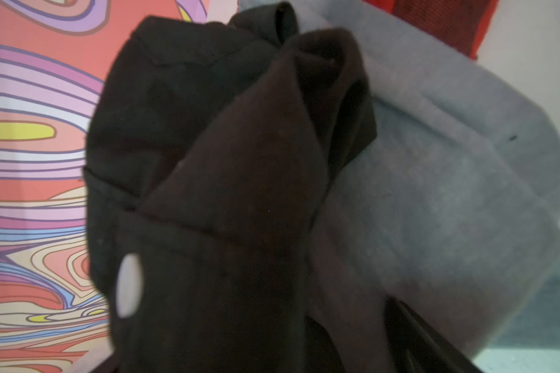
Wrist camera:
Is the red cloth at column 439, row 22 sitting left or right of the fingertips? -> right
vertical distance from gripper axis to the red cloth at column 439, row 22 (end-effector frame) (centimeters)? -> 11.0 cm up
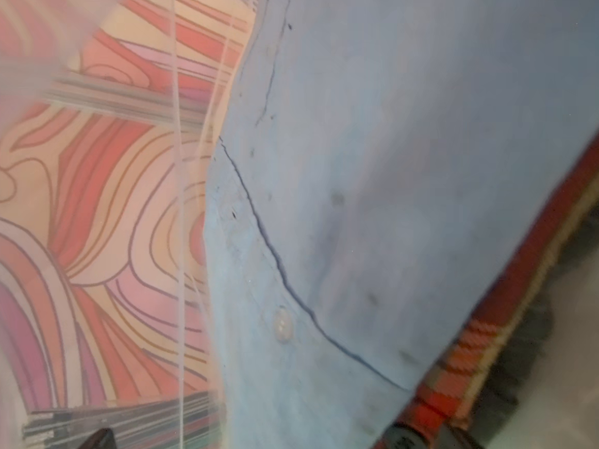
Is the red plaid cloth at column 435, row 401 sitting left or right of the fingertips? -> right
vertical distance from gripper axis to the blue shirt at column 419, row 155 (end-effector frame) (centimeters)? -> 6.9 cm up
